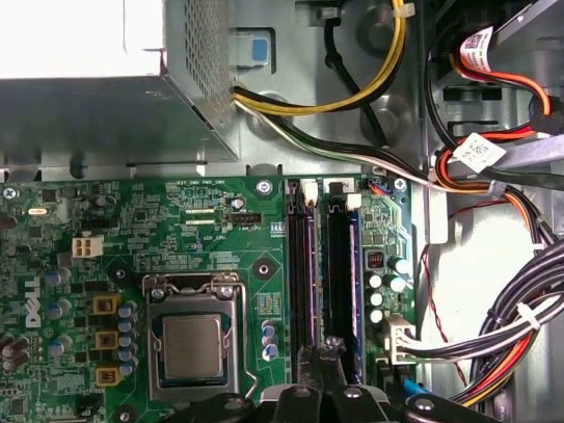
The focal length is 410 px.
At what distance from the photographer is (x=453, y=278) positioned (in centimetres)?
23.5

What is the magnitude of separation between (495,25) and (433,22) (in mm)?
75

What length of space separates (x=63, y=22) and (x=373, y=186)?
0.533 ft

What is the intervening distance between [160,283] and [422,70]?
0.182 meters

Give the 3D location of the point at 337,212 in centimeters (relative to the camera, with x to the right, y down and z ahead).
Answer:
(2.8, 0.0, 20.6)

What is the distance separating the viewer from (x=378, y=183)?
21.5 cm

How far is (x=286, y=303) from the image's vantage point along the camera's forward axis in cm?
22.1

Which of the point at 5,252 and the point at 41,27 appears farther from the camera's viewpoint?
the point at 5,252

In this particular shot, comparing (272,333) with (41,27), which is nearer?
(41,27)

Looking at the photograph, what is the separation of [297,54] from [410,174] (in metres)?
0.092

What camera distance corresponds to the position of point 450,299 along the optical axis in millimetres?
235

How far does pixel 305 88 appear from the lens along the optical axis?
0.230m

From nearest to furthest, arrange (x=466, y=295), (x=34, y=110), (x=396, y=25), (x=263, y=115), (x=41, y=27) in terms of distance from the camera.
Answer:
(x=41, y=27) → (x=34, y=110) → (x=396, y=25) → (x=263, y=115) → (x=466, y=295)

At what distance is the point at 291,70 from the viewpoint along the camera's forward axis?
0.230 m

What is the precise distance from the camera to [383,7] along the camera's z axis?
0.229 metres

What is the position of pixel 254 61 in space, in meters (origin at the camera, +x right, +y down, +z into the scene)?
(-0.015, -0.084, 0.228)

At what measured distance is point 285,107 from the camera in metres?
0.195

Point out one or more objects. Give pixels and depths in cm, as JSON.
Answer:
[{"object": "green motherboard", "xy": [222, 259], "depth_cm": 22.0}]
